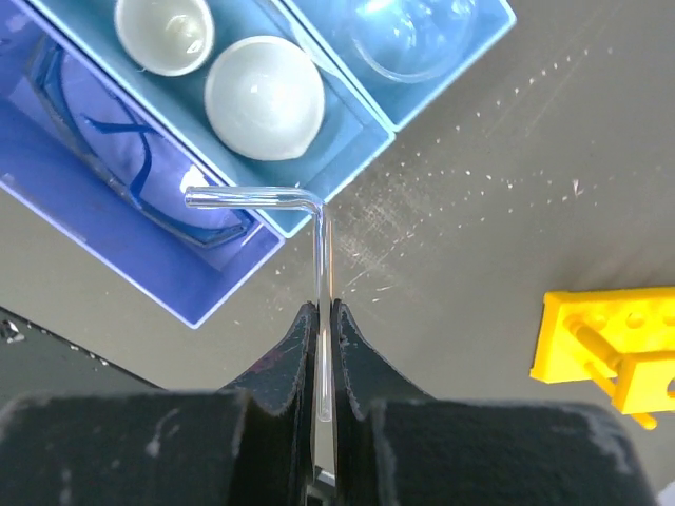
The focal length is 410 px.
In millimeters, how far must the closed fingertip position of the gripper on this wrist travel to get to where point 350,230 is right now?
146

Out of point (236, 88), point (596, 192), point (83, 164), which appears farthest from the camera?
point (596, 192)

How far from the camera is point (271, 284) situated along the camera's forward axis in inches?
11.76

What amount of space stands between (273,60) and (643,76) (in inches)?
9.49

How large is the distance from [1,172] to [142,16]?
10.1cm

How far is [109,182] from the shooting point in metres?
0.25

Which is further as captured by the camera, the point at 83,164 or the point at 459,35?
the point at 83,164

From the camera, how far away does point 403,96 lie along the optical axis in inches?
7.62

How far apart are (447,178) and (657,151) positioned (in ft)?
0.50

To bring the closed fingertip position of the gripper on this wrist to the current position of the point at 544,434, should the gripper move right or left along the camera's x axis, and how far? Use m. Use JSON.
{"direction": "right", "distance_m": 0.020}

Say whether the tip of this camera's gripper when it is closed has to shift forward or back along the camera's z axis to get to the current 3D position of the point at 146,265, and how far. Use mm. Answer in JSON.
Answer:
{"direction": "forward", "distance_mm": 78}

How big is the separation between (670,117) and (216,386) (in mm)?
383

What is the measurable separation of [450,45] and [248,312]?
0.708ft

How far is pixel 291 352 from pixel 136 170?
212 millimetres

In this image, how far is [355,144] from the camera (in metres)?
0.24

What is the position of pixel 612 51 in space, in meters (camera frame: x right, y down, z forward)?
(0.176, -0.132, 0.261)

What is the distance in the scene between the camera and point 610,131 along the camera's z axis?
11.02 inches

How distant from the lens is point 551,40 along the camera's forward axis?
256mm

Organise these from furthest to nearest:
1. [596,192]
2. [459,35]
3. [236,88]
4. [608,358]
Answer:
[596,192] > [608,358] > [236,88] > [459,35]

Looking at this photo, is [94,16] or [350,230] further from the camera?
[350,230]

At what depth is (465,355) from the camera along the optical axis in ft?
1.11

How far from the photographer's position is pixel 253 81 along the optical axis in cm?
22.6

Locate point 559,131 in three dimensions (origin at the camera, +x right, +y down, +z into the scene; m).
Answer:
(0.150, -0.085, 0.277)

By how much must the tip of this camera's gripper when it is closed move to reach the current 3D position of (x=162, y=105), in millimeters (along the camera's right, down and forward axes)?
(-79, -92, 46)

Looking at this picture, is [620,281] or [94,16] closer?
[94,16]

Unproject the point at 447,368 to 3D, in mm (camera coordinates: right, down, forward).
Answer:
(91, 93, 341)

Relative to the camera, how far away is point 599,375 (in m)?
0.32
